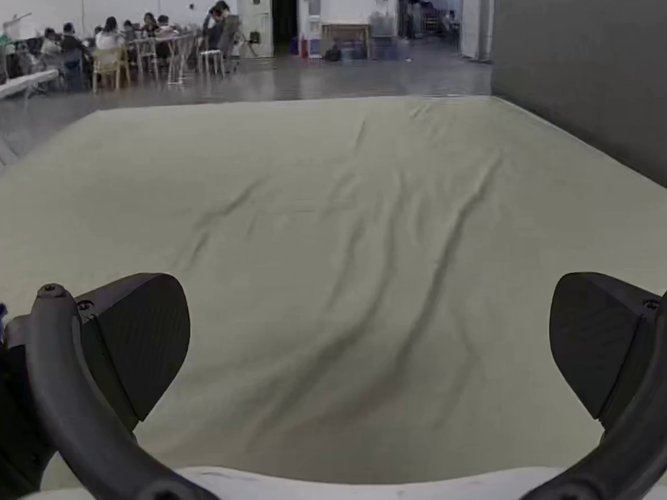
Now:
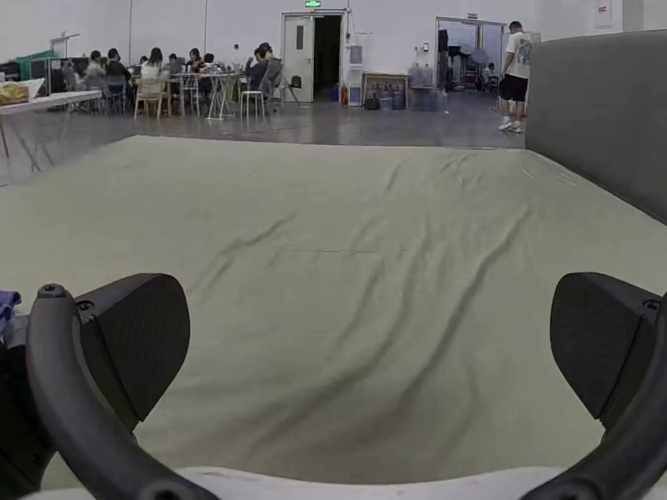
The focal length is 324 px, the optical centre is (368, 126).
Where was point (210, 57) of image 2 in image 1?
[165, 19]
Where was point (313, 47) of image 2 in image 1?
[270, 1]
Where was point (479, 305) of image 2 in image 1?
[462, 256]
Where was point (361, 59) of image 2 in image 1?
[319, 10]
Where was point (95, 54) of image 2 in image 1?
[49, 31]
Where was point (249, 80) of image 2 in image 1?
[206, 39]
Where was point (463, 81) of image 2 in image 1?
[424, 29]
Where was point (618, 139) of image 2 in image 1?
[586, 88]
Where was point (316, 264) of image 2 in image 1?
[295, 226]
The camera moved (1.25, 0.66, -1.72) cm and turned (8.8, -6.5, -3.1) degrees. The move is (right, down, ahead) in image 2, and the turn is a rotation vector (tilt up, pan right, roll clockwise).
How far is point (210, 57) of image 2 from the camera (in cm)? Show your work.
Match in image 1: (165, 19)
Lens distortion: too large to triangulate
Depth ~ 629.0 cm
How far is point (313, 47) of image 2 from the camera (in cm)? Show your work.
Match in image 1: (270, 1)
Lens distortion: too large to triangulate
Depth ~ 733.2 cm
